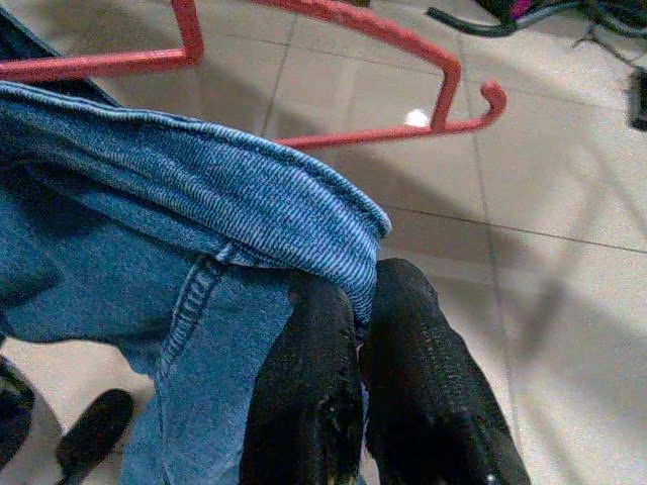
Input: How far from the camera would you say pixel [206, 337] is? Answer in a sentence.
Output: The depth of pixel [206, 337] is 5.2in.
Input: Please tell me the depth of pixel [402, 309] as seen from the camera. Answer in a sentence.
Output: In this image, the depth of pixel [402, 309] is roughly 2.8in.
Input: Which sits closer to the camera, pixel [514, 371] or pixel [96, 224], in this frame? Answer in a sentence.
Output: Between pixel [514, 371] and pixel [96, 224], the one closer to the camera is pixel [96, 224].
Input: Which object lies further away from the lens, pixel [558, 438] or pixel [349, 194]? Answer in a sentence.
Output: Of the pair pixel [558, 438] and pixel [349, 194], the one farther out is pixel [558, 438].
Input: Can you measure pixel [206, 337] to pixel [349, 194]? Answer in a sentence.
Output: Measured in 3D, the distance from pixel [206, 337] to pixel [349, 194] is 2.9in.
